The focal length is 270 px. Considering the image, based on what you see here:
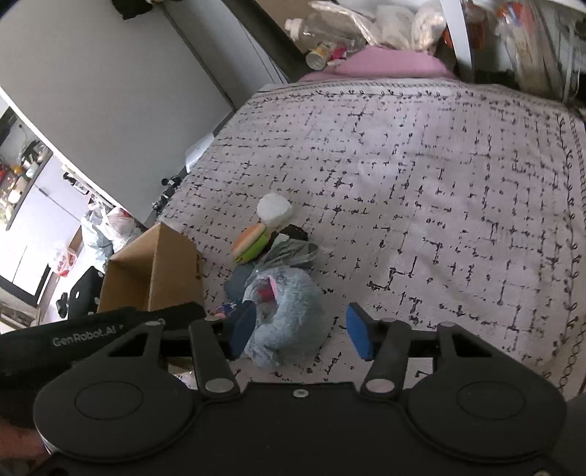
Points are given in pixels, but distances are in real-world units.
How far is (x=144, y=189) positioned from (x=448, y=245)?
1.488 m

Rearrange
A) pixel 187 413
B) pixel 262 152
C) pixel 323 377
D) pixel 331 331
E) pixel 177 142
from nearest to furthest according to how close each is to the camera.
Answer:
pixel 187 413, pixel 323 377, pixel 331 331, pixel 262 152, pixel 177 142

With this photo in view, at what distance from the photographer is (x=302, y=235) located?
336mm

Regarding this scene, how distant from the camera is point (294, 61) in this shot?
661mm

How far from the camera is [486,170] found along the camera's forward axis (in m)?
0.277

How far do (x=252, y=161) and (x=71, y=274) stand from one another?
2.247 meters

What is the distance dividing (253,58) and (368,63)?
906 millimetres

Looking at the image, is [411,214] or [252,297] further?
[411,214]

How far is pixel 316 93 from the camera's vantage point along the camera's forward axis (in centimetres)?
50.4

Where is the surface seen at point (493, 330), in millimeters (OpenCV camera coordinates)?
(176, 81, 197)

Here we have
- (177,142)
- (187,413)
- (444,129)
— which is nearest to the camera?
(187,413)

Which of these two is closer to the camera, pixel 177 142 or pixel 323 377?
pixel 323 377

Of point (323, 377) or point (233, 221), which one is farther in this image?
point (233, 221)

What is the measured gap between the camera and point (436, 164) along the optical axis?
12.33 inches

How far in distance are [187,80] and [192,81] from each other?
37 mm

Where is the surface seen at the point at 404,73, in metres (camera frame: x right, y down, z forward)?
(0.213, -0.345, 0.457)

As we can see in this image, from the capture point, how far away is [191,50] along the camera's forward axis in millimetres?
1216

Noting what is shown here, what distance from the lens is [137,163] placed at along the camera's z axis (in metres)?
1.229

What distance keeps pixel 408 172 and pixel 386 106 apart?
16.9 centimetres

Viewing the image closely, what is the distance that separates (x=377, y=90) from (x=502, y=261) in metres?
0.376

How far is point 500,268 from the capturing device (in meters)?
0.220

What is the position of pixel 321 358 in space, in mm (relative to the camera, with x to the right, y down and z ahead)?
(20, 119, 260)

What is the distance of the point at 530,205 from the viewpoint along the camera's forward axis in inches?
9.23
